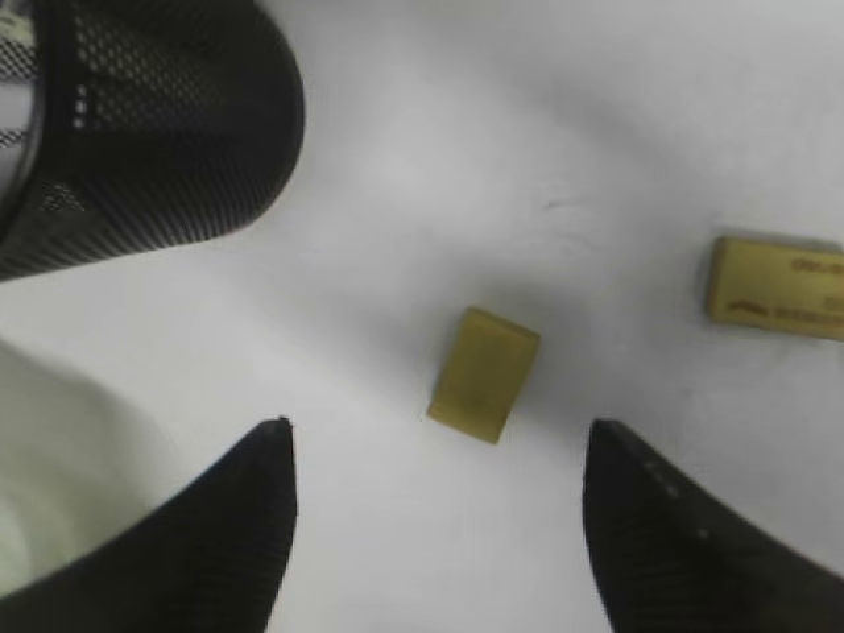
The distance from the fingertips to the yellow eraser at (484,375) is 6.8 centimeters.
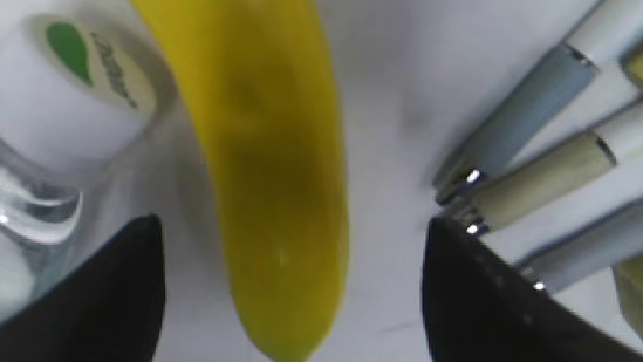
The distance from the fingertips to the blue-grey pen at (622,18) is 11.6 centimeters.
